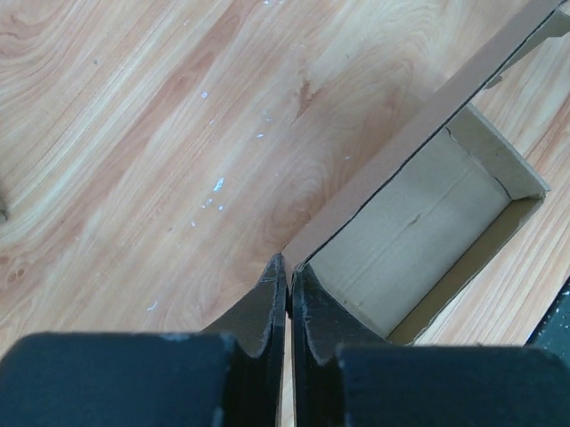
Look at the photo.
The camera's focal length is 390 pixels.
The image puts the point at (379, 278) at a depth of 0.231m.
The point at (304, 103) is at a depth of 0.233m.
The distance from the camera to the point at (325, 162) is 0.232m.
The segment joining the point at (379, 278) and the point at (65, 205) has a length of 0.187m.
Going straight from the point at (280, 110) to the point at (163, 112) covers 0.069m.
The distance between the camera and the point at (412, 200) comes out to 0.235m.
